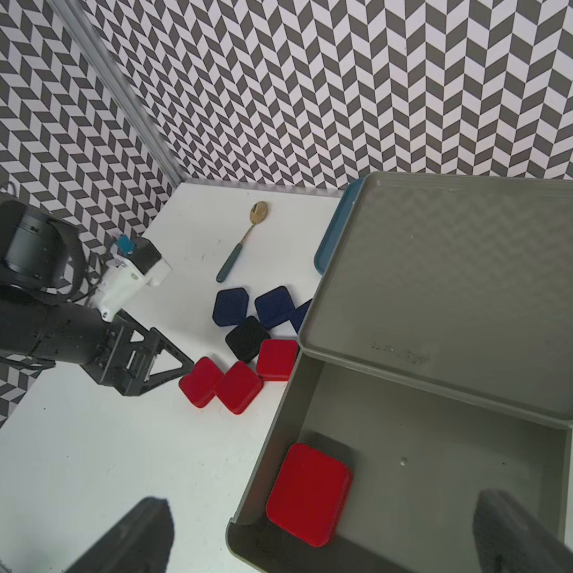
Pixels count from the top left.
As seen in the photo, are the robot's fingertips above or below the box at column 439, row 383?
below

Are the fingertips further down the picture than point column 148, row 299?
yes

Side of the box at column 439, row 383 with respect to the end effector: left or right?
right

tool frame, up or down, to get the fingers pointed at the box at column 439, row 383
down

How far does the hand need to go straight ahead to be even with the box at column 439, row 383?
138mm

